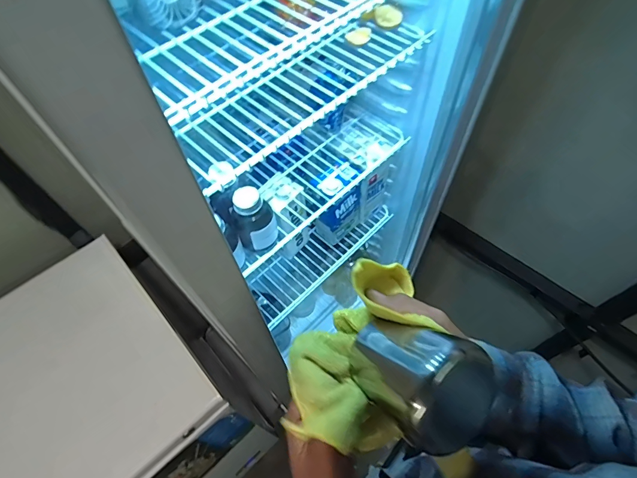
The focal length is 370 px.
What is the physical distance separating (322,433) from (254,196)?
1.118 ft

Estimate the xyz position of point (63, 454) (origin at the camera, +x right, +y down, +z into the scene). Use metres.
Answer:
(-0.580, 0.490, 0.848)

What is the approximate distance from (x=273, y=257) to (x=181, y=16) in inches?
22.22

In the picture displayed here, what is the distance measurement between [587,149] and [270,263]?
2.271 feet

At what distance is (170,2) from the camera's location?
0.39m

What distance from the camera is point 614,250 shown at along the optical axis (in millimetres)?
819

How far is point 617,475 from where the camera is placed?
249 millimetres

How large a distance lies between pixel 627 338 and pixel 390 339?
84.7 cm

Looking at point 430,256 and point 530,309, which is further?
point 430,256

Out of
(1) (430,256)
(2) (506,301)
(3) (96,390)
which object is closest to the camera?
(3) (96,390)

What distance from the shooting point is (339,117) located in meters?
0.73

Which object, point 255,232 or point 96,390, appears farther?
point 96,390

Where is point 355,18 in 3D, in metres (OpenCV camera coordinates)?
(0.057, -0.333, 0.564)

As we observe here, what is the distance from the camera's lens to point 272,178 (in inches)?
27.32

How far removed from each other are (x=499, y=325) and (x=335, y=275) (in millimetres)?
503

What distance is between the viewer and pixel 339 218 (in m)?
0.83

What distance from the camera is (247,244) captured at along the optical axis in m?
0.58

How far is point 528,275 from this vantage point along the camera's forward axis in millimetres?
925

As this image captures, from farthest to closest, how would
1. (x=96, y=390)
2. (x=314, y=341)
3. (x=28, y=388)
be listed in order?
(x=96, y=390) → (x=28, y=388) → (x=314, y=341)

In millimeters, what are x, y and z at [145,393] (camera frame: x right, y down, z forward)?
(-473, 422, 1021)

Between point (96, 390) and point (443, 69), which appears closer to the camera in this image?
point (443, 69)

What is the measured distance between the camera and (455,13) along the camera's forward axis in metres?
0.51

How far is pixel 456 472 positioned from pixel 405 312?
0.16 meters
